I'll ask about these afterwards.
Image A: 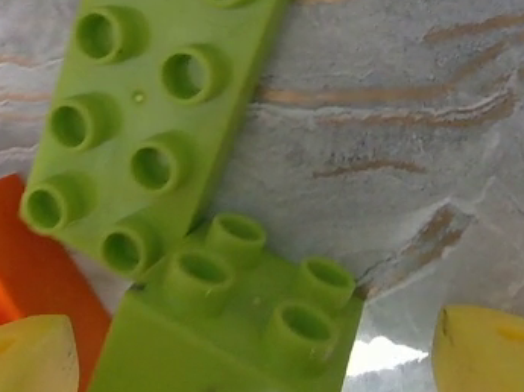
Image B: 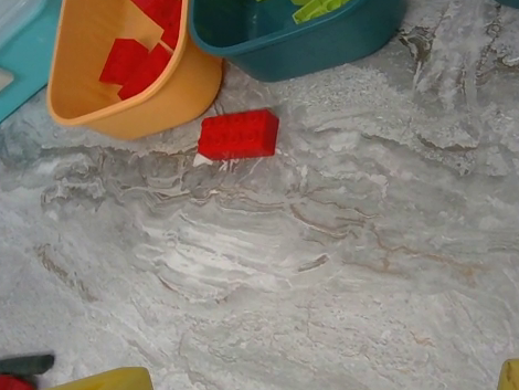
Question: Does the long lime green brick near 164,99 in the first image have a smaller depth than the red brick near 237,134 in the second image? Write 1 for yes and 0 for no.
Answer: 1

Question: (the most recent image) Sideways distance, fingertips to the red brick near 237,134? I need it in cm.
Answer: 6.4 centimeters left

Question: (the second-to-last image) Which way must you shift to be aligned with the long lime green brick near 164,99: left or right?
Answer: left

